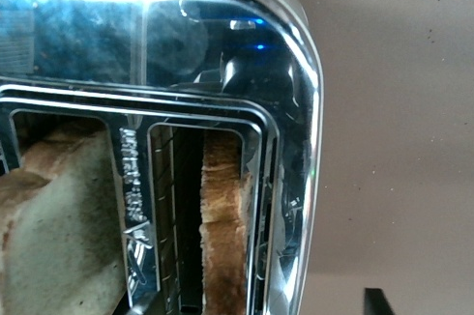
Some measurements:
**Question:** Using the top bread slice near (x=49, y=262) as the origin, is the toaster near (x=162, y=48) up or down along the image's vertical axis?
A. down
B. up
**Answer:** B.

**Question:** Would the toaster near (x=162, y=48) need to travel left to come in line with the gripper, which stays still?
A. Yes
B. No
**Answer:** B.

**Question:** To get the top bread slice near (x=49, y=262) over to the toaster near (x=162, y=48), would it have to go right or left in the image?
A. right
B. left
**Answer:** A.

